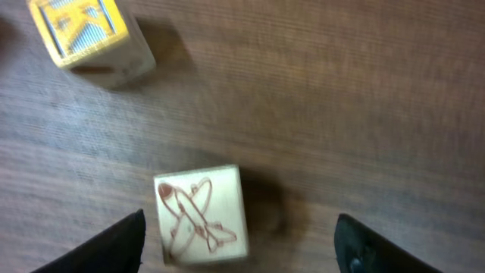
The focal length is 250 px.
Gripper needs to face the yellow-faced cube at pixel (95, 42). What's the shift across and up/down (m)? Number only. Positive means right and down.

(-0.054, -0.065)

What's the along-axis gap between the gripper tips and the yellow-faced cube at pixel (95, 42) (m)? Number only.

0.025

